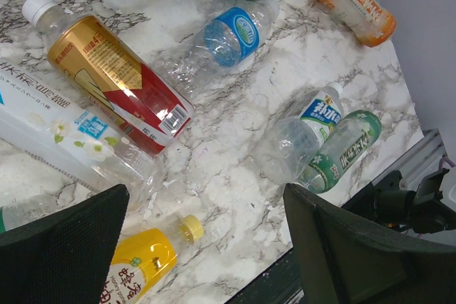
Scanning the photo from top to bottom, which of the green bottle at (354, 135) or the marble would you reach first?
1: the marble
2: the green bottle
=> 1
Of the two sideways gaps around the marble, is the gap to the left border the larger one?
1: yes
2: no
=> 1
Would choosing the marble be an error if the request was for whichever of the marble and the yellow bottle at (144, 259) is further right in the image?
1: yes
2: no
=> 2
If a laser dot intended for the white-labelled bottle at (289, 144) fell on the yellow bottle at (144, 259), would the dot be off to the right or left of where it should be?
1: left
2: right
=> 1
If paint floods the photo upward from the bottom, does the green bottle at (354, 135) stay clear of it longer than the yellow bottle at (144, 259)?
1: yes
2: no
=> 1
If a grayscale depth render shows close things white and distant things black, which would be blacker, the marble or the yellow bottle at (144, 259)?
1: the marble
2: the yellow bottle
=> 1
